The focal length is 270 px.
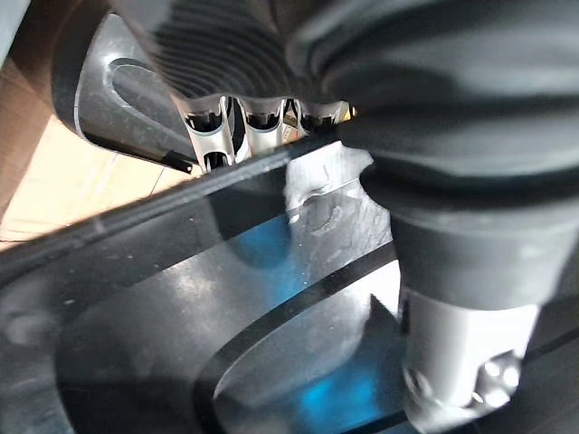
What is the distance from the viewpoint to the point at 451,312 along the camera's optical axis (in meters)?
0.065

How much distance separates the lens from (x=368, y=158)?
105 mm

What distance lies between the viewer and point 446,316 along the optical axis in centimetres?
6.6

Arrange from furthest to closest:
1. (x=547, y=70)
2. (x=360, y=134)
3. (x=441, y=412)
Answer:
(x=441, y=412) → (x=360, y=134) → (x=547, y=70)

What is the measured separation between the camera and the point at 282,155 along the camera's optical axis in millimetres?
86

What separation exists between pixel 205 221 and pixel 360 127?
4.8 cm

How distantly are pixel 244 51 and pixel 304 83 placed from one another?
0.017 metres

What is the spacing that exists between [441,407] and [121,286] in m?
0.100

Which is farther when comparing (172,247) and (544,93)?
(172,247)

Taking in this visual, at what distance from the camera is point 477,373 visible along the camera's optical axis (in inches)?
2.83

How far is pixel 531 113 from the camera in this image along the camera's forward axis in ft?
0.145

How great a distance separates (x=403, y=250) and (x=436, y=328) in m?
0.021

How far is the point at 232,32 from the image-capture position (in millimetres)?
62

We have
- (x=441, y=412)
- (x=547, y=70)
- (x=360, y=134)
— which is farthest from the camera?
(x=441, y=412)

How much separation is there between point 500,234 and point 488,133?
0.061 feet

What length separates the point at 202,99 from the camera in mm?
95

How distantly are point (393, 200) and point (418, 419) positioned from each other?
0.080m

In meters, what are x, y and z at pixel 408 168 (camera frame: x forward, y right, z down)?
(0.061, 0.025, -0.013)

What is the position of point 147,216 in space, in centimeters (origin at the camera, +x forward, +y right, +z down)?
(6.2, -3.4, -0.2)

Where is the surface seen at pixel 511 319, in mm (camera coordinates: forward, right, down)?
(62, 48, 21)

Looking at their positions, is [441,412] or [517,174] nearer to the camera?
[517,174]

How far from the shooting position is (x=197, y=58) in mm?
74

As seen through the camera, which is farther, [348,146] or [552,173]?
[348,146]
